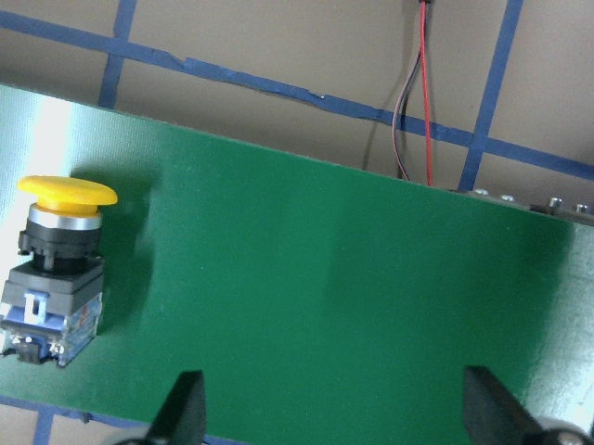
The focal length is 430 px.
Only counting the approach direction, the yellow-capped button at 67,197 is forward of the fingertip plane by 22 millimeters.
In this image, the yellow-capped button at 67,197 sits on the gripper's left.
